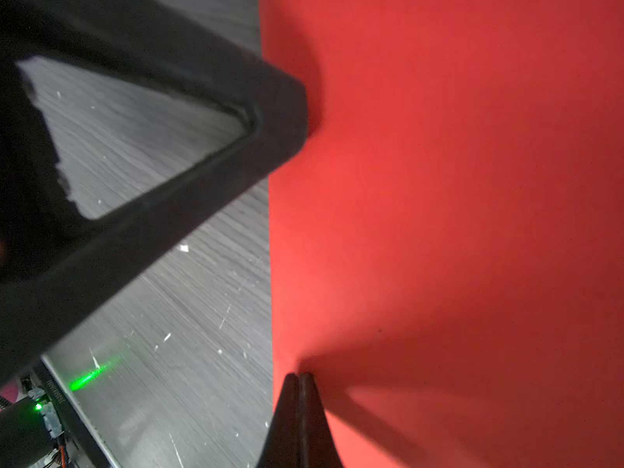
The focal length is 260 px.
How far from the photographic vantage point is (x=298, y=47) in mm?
65

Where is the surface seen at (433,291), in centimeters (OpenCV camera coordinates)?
(3.1, 1.4, 6.8)

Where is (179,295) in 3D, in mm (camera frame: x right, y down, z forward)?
(-64, 28, 123)

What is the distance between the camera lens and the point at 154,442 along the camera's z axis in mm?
181

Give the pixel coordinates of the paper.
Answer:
(469, 222)

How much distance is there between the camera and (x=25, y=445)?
246 mm

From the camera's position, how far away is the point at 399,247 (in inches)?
2.68

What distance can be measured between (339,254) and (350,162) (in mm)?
25

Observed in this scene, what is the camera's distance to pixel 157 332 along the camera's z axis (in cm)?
14.2

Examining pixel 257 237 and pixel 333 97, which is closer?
pixel 333 97

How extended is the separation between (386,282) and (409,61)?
1.92 inches

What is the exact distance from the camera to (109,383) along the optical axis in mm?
201

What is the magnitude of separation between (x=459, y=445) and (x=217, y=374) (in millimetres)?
99

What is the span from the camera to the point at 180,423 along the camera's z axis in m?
0.153

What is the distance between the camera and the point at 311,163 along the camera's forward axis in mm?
71

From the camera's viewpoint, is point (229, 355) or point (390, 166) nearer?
point (390, 166)

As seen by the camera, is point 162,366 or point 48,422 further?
point 48,422

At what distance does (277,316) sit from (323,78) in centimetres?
7.1
